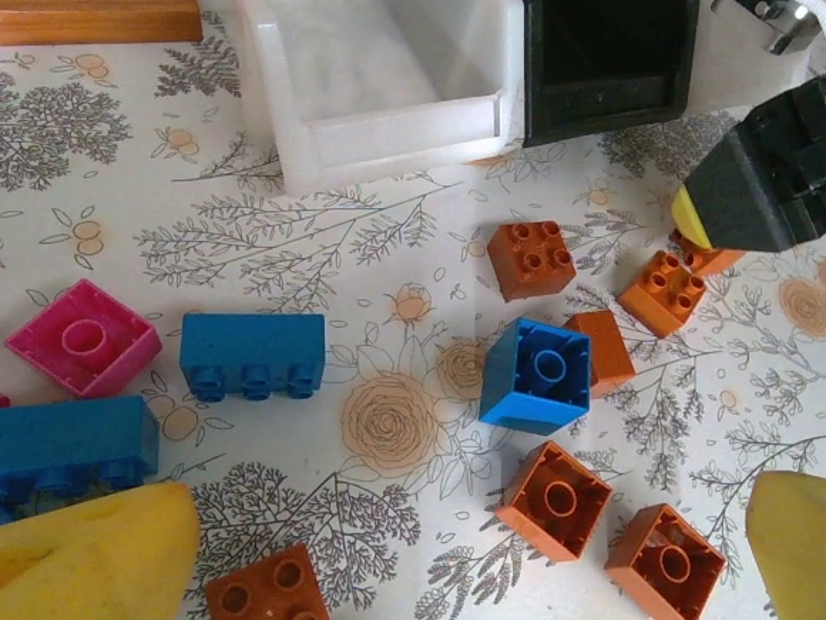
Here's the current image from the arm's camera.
Input: Is the strip of image to the left of the blue brick at (539,362) narrower than the strip to its right?
Output: No
Input: Suppose I mirror this picture across its vertical axis. Would the blue lego at (251,355) then appear on the right or left?
Output: Right
Input: If the picture were rotated 90 degrees to the right, would the blue lego at (251,355) sit below or above the pink lego at (87,341)?
Output: Below
Input: In this photo, which way should my eyes move to go from the orange brick at (556,500) to the pink lego at (87,341), right or left?
Output: Left
Input: Does the orange brick at (556,500) fall inside the left half of the frame?
Output: No
Input: Turn this picture through a half turn: is the blue brick at (539,362) then on the right or left of it?
Output: Left
